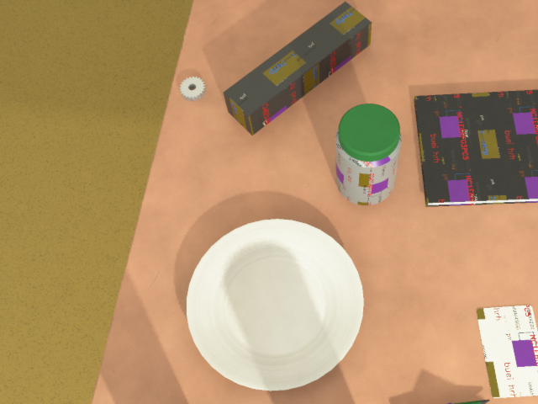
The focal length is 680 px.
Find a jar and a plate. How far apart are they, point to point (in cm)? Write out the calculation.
Jar: pixel (367, 153), depth ≈ 63.4 cm
Plate: pixel (275, 305), depth ≈ 68.8 cm
Gap across the image ≈ 17.2 cm
Depth gap = 68.8 - 63.4 = 5.4 cm
Straight-line distance = √(gap across the image² + depth gap²) = √(17.2² + 5.4²) = 18.0 cm
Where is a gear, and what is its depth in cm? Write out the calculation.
Pixel: (194, 93)
Opposite edges: (181, 95), (203, 83)
Span in pixels = √((203 - 181)² + (95 - 83)²) = 25 px
Actual span ≈ 3.0 cm
Distance from the camera = focal length · actual span / span in pixels = 680 · 3.0 / 25 = 81.6 cm
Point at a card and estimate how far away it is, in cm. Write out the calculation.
Pixel: (510, 350)
Opposite edges: (506, 306), (512, 396)
Span in pixels = √((512 - 506)² + (396 - 306)²) = 90 px
Actual span ≈ 8.6 cm
Distance from the camera = focal length · actual span / span in pixels = 680 · 8.6 / 90 = 65.0 cm
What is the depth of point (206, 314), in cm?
68.0
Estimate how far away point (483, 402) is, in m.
0.624
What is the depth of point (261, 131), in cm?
78.4
